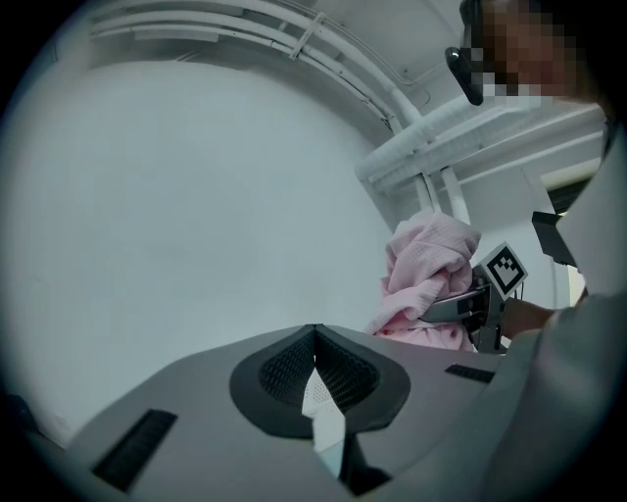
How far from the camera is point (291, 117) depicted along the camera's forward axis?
2.275 feet

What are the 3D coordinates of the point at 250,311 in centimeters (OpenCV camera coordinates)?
(-20.9, 19.4, 44.3)

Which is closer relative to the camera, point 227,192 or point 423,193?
point 227,192

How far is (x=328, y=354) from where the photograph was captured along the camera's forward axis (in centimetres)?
8.4

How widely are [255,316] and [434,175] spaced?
48.53 inches

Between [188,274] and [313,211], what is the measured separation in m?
0.536

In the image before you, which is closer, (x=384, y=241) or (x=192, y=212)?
(x=192, y=212)

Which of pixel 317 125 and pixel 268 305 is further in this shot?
pixel 317 125

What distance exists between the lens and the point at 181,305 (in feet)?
1.104

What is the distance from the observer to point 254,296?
459mm

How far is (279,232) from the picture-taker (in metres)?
0.547

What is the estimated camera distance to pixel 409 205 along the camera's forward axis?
104.2 cm

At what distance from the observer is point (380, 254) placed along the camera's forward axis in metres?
0.877

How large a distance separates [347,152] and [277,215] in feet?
2.464

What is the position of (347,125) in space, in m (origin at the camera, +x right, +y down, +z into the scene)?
(0.279, -1.078, 1.011)

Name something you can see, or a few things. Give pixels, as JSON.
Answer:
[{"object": "cloth", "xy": [426, 270]}]

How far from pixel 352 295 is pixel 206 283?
1.985 ft

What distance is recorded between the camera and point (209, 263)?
402mm
